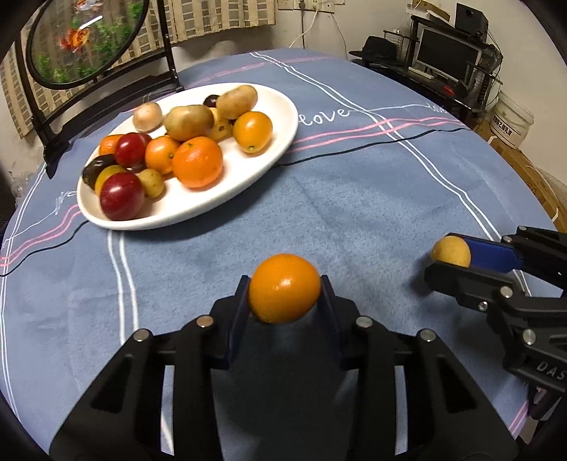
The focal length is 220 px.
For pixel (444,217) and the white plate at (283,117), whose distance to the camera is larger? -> white plate at (283,117)
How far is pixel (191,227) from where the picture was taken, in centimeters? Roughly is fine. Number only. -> 16
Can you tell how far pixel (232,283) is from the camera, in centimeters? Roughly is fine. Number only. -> 13
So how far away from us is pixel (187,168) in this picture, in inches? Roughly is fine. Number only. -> 6
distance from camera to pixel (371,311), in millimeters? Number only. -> 117
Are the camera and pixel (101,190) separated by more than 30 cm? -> No.
